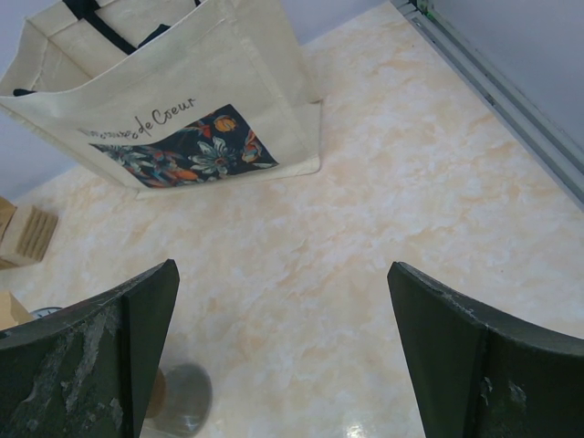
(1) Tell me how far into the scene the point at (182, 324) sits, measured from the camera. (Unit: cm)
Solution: about 47.0 cm
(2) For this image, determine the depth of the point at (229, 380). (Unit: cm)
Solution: about 41.2 cm
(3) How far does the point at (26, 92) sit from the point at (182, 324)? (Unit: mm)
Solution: about 323 mm
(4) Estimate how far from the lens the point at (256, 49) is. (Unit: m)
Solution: about 0.362 m
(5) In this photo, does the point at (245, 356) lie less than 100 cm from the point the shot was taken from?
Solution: yes
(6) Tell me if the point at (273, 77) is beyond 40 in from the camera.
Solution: no
